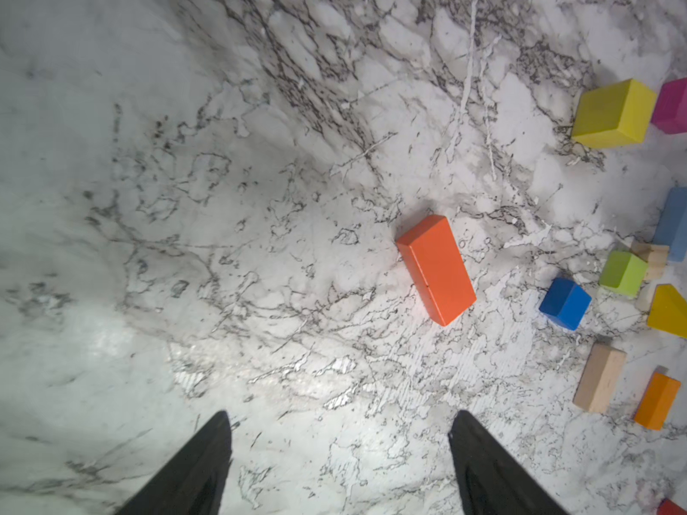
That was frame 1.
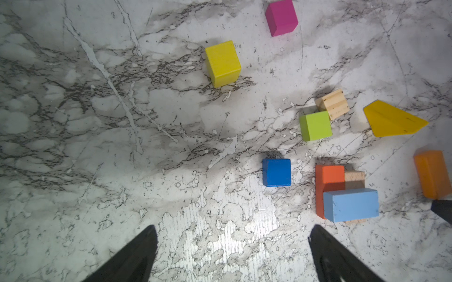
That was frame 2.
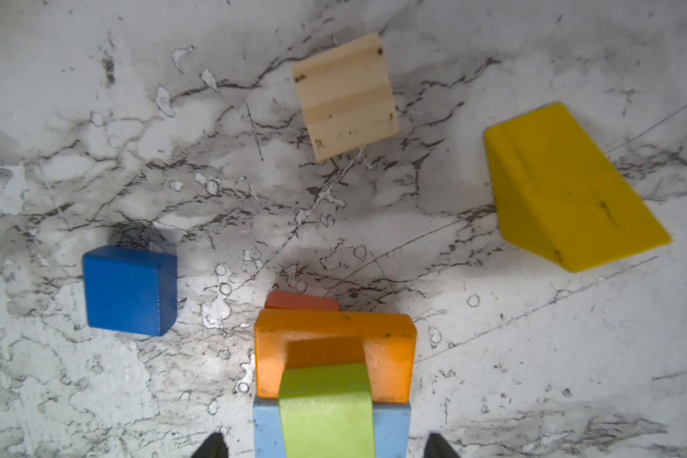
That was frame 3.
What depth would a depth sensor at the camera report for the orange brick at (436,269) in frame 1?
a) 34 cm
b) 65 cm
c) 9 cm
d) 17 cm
d
